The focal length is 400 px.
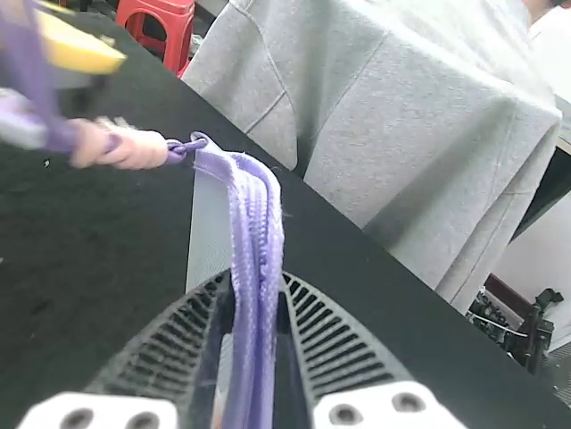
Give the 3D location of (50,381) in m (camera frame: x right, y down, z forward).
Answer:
(-0.156, 0.116, 0.275)

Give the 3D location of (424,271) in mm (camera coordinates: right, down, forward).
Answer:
(213, 90, 598)

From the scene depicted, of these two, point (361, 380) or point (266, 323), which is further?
point (266, 323)

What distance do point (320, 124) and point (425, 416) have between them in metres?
0.500

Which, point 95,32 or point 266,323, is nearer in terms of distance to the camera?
point 266,323

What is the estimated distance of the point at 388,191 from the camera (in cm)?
55.0

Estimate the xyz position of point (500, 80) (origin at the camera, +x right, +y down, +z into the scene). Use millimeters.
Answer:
(269, -157, 493)

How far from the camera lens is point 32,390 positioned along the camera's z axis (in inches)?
10.53

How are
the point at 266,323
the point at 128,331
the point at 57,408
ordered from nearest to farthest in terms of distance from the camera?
the point at 57,408 < the point at 266,323 < the point at 128,331

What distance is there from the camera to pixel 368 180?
21.37 inches

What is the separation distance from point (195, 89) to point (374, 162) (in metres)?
0.280

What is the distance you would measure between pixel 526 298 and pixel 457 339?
135.5 cm

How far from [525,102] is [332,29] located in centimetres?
24.3

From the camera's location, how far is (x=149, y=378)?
8.7cm

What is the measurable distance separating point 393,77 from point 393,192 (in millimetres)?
151

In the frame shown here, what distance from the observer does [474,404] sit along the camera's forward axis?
1.275ft

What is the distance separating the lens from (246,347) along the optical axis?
11.8cm

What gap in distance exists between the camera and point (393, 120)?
501mm

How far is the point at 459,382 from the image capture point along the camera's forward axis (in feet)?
1.315

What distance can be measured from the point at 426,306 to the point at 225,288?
1.285 feet

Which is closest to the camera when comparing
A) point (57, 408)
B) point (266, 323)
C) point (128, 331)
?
point (57, 408)

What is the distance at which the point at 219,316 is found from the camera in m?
0.114

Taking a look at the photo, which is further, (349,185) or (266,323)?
(349,185)
